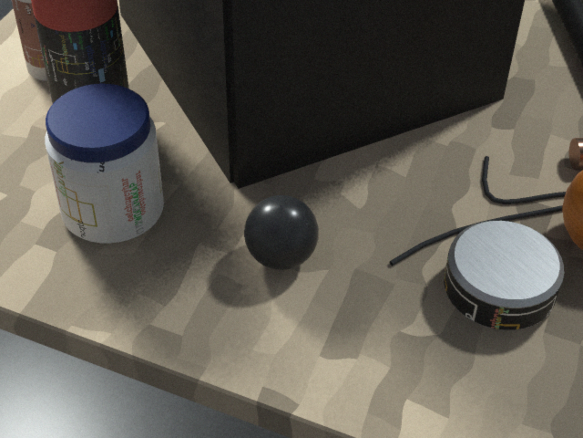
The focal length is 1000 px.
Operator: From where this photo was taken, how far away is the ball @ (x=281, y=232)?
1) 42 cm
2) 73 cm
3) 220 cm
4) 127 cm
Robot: 2
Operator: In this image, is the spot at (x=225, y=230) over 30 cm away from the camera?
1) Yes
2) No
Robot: 1
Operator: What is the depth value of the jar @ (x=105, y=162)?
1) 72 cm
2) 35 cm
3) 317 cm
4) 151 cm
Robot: 1
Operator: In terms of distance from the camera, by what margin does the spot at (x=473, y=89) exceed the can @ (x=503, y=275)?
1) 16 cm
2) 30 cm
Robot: 1
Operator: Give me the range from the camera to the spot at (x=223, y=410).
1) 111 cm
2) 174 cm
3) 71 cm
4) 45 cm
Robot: 3
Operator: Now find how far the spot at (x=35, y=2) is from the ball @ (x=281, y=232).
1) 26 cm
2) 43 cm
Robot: 1
